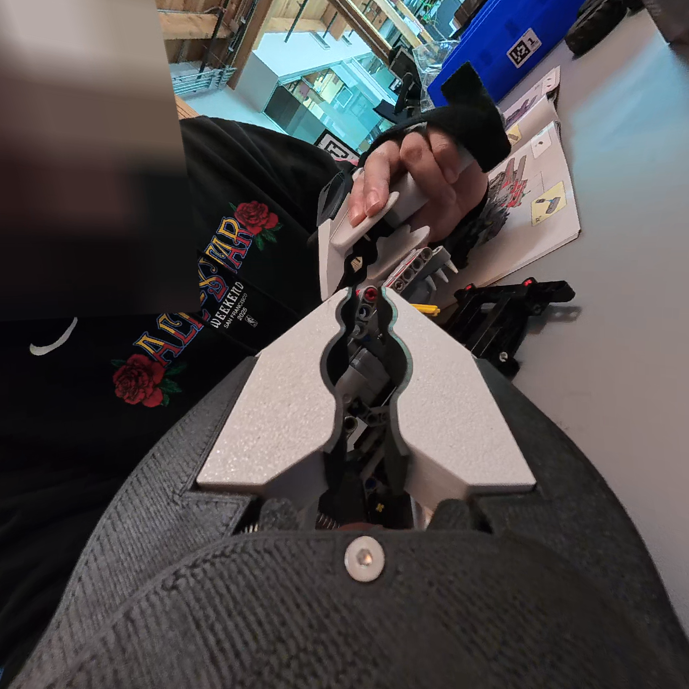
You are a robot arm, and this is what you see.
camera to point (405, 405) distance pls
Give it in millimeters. 80 mm, roughly.
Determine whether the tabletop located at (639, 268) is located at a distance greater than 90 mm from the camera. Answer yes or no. yes
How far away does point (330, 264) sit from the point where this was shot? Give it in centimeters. Looks like 20.5 cm.
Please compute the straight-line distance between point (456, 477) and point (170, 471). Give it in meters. roughly 0.055 m
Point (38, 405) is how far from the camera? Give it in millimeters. I'd say 310 mm.
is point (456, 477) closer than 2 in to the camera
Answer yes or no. no
